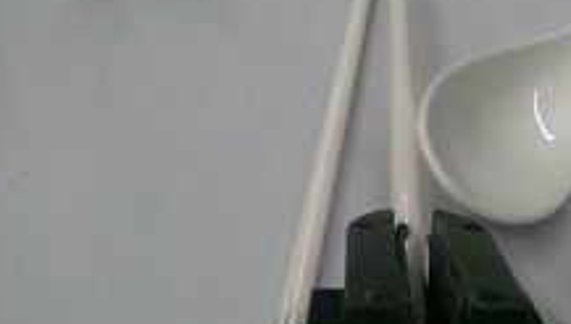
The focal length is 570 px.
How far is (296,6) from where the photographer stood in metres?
0.196

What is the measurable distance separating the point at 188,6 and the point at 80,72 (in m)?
0.042

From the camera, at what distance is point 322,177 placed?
0.515 feet

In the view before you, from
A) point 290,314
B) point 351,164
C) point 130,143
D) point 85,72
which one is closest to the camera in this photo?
point 290,314

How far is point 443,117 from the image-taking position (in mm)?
143

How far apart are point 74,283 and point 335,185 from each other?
0.242ft

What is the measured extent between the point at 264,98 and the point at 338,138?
2.8 cm

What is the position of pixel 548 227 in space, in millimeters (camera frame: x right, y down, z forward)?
(65, 16, 135)

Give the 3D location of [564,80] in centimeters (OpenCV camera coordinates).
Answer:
(7.7, -2.3, 15.2)

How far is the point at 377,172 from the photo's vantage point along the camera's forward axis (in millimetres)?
154

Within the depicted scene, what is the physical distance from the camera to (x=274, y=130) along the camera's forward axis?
17.0 cm

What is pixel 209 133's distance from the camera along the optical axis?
174 millimetres

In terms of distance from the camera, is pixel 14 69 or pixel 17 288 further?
pixel 14 69

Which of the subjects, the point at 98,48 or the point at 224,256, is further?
the point at 98,48

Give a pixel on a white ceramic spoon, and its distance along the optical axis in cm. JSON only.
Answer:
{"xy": [527, 135], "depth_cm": 14.5}

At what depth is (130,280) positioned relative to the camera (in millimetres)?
153

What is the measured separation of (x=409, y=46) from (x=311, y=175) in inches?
2.03

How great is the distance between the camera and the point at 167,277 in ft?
0.496
